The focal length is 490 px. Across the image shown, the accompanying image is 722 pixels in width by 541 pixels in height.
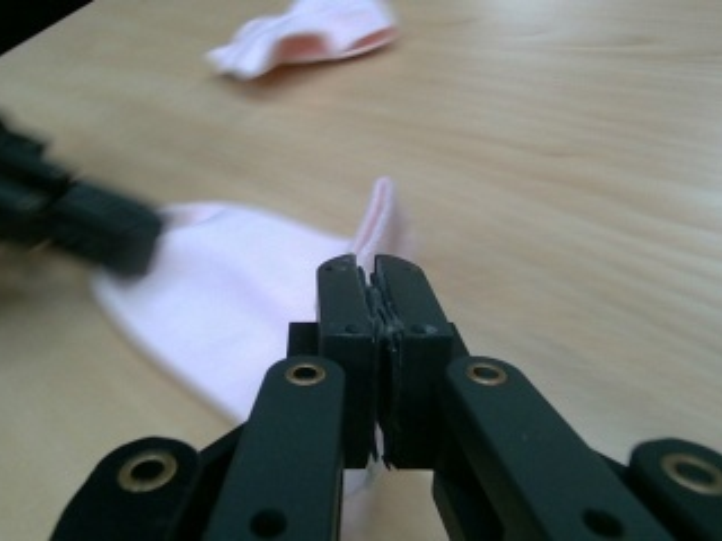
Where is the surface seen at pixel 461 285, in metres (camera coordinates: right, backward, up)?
(0.035, -0.176, -0.005)

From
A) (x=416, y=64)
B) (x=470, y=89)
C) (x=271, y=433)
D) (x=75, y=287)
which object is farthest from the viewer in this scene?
(x=416, y=64)

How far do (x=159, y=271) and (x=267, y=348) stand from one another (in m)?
0.063

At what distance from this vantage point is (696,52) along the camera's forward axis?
23.1 centimetres

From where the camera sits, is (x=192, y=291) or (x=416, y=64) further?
(x=416, y=64)

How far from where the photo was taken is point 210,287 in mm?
189

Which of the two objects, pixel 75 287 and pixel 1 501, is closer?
pixel 1 501

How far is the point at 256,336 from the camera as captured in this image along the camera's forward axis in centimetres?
17.3

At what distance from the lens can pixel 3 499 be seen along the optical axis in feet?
0.504

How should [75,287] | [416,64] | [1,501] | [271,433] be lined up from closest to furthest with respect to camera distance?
[271,433], [1,501], [75,287], [416,64]

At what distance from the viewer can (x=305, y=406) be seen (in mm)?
66

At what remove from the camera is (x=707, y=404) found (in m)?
0.138

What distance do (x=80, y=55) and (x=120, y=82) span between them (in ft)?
0.277

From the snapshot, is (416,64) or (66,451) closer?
(66,451)

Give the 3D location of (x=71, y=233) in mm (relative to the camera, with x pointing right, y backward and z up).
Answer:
(-112, -180, 14)

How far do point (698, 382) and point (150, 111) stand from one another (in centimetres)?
30.3

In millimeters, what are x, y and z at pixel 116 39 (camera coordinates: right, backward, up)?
(-199, -383, 189)

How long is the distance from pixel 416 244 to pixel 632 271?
7.3 centimetres

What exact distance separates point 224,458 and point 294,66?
0.908 feet

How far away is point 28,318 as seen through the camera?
204 mm

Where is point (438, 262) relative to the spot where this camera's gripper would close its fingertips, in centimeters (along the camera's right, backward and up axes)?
(2.8, -7.1, 1.1)

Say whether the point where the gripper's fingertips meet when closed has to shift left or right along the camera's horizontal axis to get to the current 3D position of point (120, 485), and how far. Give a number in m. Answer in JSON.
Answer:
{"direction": "left", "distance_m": 0.027}

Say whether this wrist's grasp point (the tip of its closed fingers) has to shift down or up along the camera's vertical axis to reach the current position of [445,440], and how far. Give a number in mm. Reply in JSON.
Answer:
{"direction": "down", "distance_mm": 19}

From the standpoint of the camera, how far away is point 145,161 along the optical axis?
0.263 meters

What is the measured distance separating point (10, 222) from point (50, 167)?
3.8 cm

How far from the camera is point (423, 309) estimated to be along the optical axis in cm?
8.7

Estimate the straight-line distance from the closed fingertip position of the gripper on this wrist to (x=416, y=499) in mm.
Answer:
60
